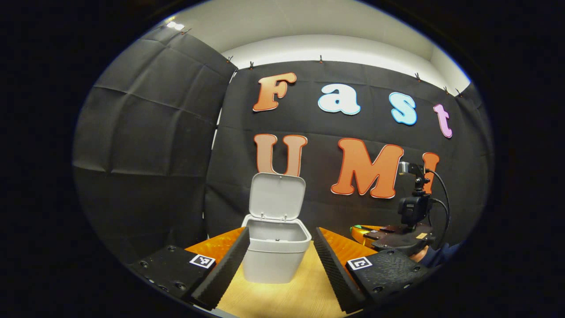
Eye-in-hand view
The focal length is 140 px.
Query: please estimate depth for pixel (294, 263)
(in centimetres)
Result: 35.1 cm
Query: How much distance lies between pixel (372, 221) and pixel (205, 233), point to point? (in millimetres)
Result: 1147 mm
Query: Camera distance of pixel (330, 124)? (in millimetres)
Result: 738 mm
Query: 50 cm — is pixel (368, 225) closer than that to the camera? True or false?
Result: false
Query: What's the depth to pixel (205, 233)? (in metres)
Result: 0.829 m
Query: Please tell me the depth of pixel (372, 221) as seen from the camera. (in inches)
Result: 24.4 in
